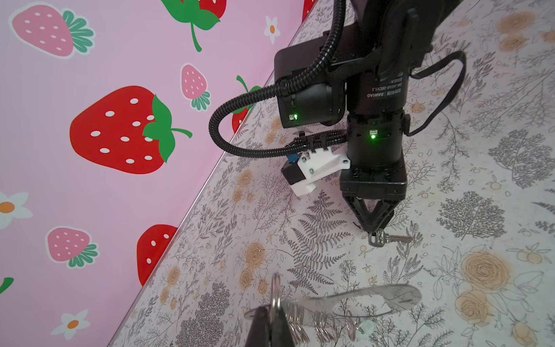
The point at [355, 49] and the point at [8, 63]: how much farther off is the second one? 13.6 cm.
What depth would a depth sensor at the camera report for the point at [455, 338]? 23.4 cm.
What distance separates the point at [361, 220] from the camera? 30.6 cm.
